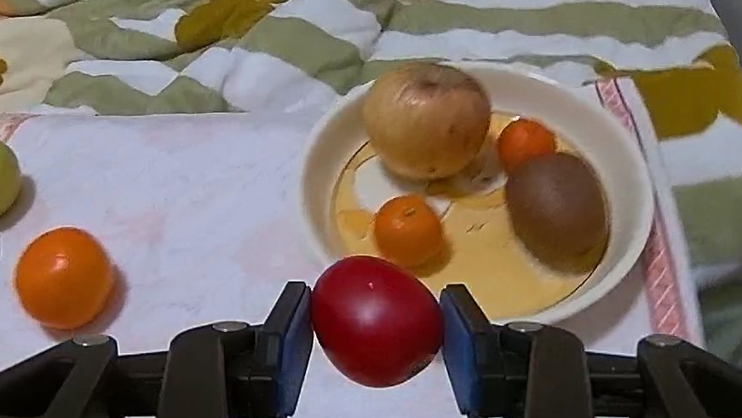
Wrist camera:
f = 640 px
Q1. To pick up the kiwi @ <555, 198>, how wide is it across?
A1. 52 millimeters

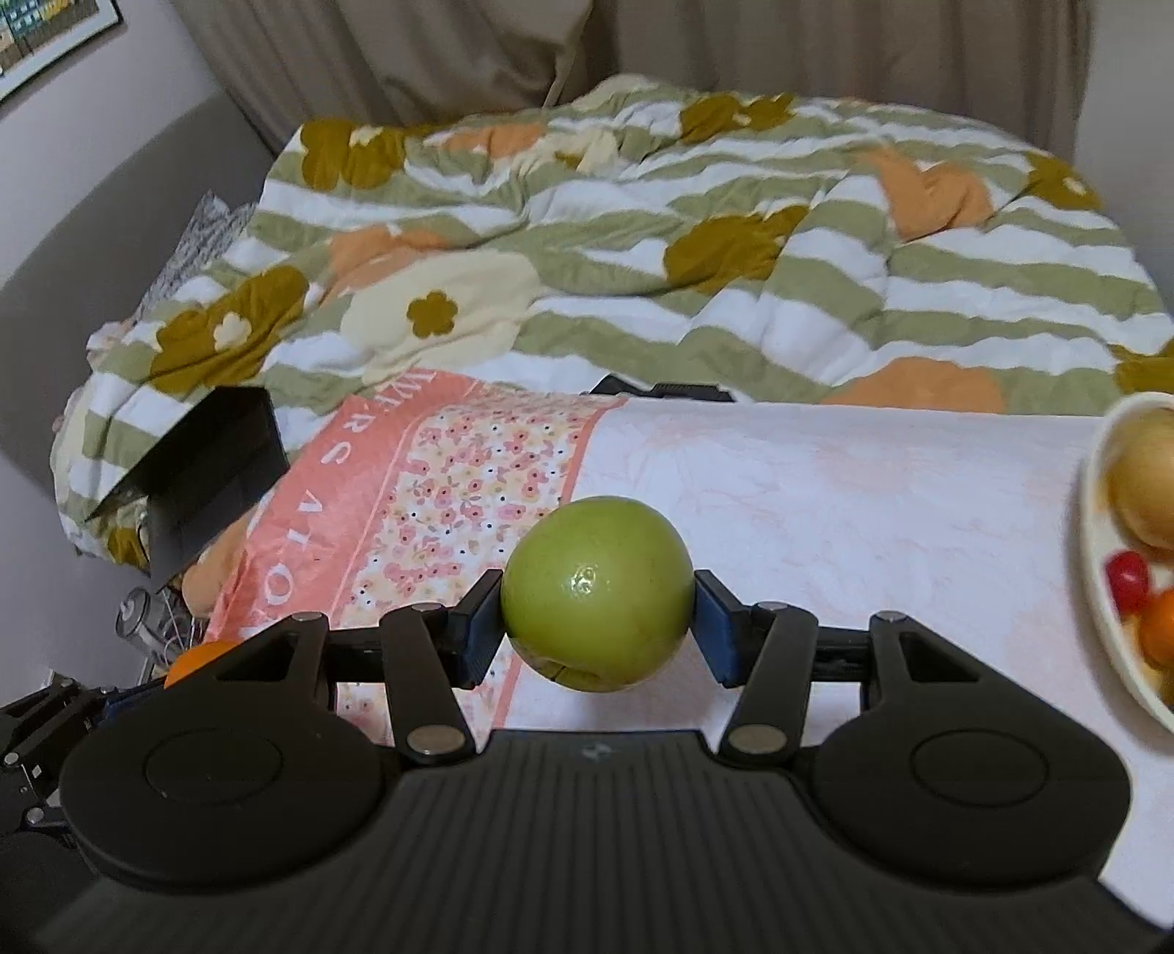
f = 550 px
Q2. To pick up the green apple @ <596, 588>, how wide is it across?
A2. 45 millimeters

